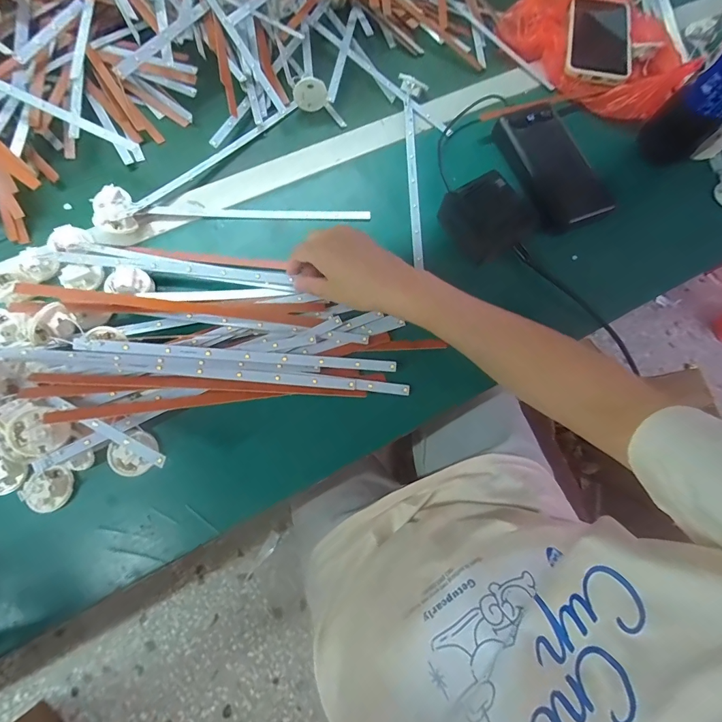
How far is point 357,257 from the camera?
31.3cm

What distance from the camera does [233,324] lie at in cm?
36.3

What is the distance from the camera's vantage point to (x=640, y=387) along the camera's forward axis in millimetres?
296

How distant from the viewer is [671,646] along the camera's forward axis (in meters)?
0.211

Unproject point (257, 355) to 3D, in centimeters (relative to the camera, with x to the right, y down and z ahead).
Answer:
(-9.4, -0.5, 34.9)

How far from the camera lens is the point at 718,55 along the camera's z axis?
0.353 metres

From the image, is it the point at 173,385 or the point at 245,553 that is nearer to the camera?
the point at 173,385

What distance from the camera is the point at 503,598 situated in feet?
1.086

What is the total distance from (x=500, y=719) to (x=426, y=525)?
0.212m

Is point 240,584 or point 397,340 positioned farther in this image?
point 240,584

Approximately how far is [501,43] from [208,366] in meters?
0.543

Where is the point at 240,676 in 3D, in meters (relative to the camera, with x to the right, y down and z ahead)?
(-0.281, 0.733, 0.895)

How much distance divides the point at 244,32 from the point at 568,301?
0.491 metres

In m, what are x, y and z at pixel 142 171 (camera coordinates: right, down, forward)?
(-0.250, -0.216, 0.440)

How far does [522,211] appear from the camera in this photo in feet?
1.367

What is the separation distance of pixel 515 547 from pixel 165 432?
0.344m

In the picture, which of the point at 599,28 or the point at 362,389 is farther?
the point at 599,28

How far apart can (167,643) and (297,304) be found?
979 millimetres

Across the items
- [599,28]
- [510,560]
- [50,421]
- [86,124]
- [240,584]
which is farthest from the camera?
[240,584]

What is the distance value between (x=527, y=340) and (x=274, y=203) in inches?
11.78

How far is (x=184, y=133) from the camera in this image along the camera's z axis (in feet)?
1.481

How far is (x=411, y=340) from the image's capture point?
37.9cm

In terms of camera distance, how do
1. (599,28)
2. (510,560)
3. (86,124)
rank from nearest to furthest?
(510,560)
(86,124)
(599,28)
